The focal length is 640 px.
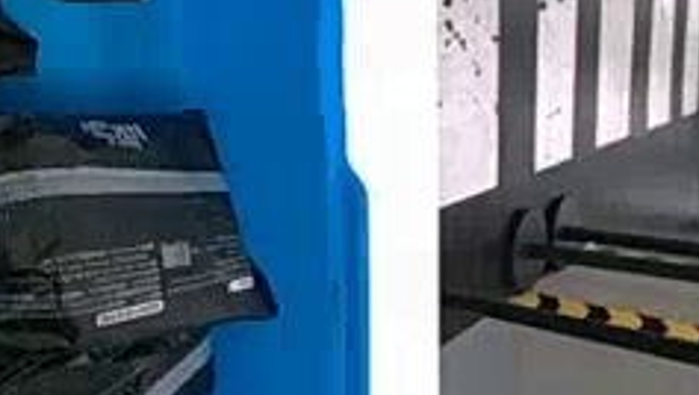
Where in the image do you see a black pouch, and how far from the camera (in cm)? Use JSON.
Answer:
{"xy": [107, 237], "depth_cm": 18.3}

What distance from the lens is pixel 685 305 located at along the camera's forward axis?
2249 millimetres

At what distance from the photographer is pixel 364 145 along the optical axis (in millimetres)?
372

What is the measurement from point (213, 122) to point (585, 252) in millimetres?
2219

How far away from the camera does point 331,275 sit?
9.96 inches

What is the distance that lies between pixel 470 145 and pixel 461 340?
2.128 feet

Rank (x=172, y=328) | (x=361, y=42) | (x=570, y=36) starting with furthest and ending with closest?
1. (x=570, y=36)
2. (x=361, y=42)
3. (x=172, y=328)

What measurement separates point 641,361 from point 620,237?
1.595ft

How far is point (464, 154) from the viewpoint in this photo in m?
2.010

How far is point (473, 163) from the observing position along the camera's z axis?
206.4 cm

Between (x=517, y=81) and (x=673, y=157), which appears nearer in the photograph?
(x=517, y=81)

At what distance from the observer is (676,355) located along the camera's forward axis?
1.370 metres

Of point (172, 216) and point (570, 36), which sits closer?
point (172, 216)

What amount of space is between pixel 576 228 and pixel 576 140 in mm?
453

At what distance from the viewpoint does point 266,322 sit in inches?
10.52

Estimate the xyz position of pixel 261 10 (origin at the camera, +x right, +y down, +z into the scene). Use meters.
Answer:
(-0.033, -0.072, 0.244)

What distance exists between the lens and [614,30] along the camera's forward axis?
3.029 m

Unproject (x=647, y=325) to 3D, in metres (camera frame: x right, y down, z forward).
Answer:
(1.020, 0.440, 2.134)
